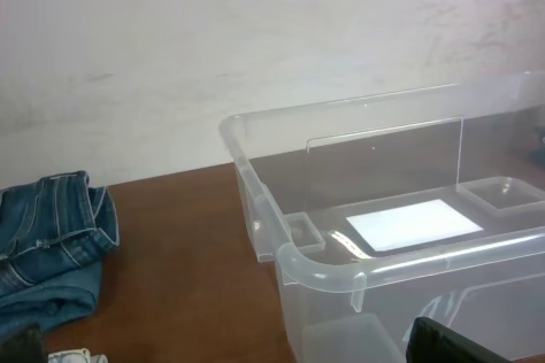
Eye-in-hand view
1. Measure the sideways offset of the white label from the jaws.
(1) right 22 cm
(2) left 22 cm
(1) right 22 cm
2. Measure the sideways offset of the blue garment at (5, 273) from the jaws.
(1) right 20 cm
(2) left 20 cm
(2) left 20 cm
3. Guess how far the blue garment at (5, 273) is from the lens.
(1) 33 cm
(2) 53 cm
(3) 21 cm
(1) 33 cm
4. How deep is the white label relative to the fingertips, in the gripper's pointing direction?
(1) 20 cm
(2) 30 cm
(2) 30 cm
